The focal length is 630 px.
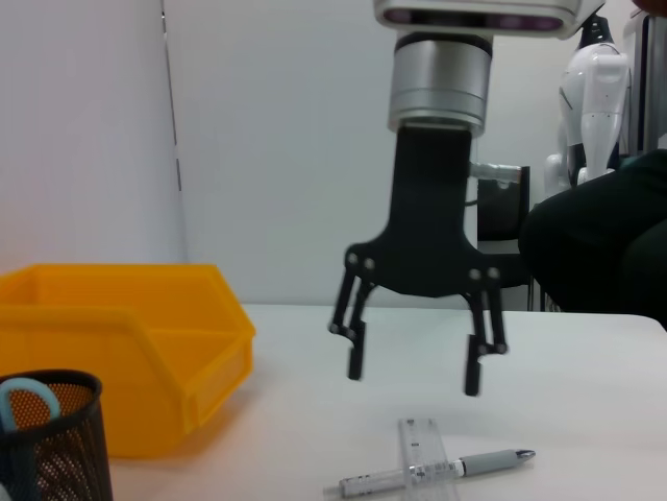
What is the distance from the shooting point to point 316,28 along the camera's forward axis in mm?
792

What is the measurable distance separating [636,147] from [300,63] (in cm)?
141.9

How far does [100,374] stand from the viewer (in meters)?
0.449

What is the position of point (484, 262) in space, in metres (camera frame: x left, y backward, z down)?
(-0.092, -0.372, 0.006)

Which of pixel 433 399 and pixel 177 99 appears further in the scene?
pixel 177 99

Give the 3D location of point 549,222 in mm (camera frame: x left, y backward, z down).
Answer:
(-416, -1190, -56)

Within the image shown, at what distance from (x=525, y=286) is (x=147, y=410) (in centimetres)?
220.2

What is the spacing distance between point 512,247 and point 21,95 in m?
2.234

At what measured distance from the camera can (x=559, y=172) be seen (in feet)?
6.990

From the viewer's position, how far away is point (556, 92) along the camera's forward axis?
7.850 ft

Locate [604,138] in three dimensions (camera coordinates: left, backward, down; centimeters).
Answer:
(-75.6, -173.8, -31.0)

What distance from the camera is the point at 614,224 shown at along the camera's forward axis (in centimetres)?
113.8

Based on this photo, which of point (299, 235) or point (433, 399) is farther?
point (299, 235)

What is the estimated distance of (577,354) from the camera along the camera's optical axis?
0.632 metres

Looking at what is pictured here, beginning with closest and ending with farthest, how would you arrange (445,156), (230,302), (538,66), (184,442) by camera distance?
(445,156), (184,442), (230,302), (538,66)

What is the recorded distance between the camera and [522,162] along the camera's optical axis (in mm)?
2475

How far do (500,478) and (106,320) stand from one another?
28.4 cm

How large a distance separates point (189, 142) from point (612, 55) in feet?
4.366

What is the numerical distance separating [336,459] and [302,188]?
0.447m

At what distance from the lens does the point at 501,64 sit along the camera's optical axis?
7.963 ft

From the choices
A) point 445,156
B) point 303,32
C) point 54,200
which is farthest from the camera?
point 303,32

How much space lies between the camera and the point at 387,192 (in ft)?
2.659
